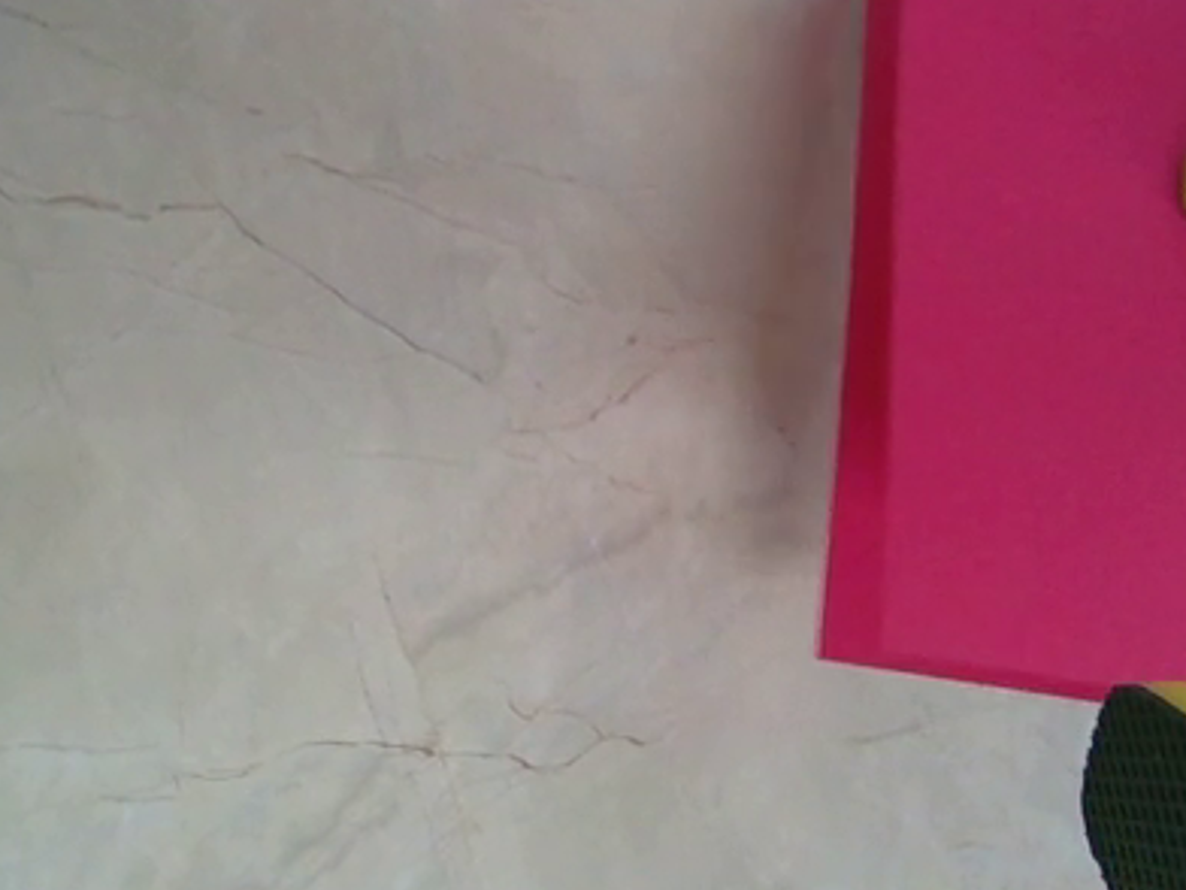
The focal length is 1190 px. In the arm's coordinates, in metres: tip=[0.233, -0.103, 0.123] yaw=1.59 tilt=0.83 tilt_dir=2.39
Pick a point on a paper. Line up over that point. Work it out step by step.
Paper: pixel (1102, 234)
Spot straight below the gripper: (71, 593)
Gap right in the picture ≈ 0.166 m
Gap up in the picture ≈ 0.060 m
Picture right, in the arm's axes = (cos(yaw), sin(yaw)) = (cos(1.59), sin(1.59)) = (-0.019, 1.000)
Picture up, in the arm's axes = (-sin(yaw), cos(yaw)) = (-1.000, -0.019)
Move = gap right × picture right + gap up × picture up = 0.166 × (-0.019, 1.000) + 0.060 × (-1.000, -0.019) = (-0.063, 0.165) m
Goal = tip + move = (0.233, -0.103) + (-0.063, 0.165) = (0.170, 0.062) m
Length of the move = √((-0.063)² + 0.165²) = 0.177 m
Lined up to begin with (within 0.02 m)? 0.177 ≥ 0.02, so no
